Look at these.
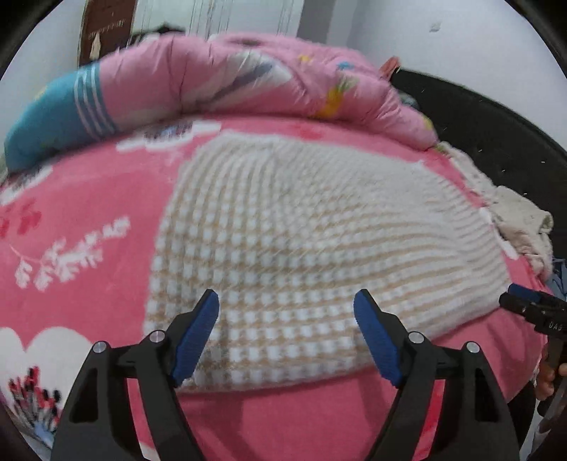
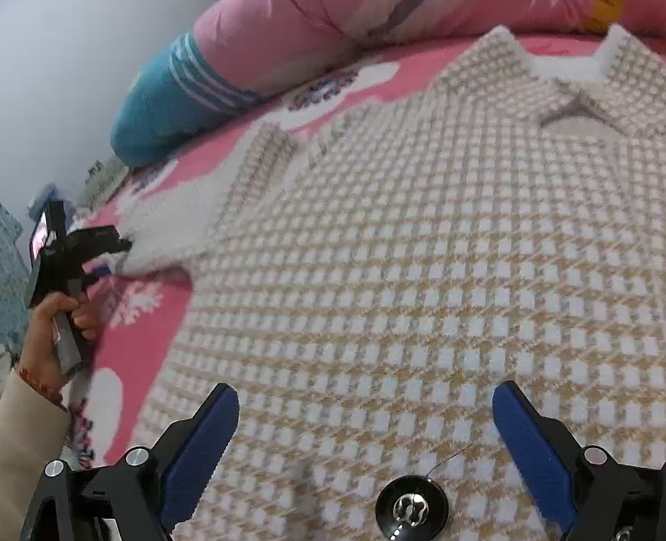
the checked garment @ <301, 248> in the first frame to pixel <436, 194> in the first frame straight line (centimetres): 24.7
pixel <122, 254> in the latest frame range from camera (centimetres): 32.9
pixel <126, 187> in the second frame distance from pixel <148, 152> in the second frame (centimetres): 13.3
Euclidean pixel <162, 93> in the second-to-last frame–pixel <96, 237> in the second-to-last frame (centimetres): 44.1
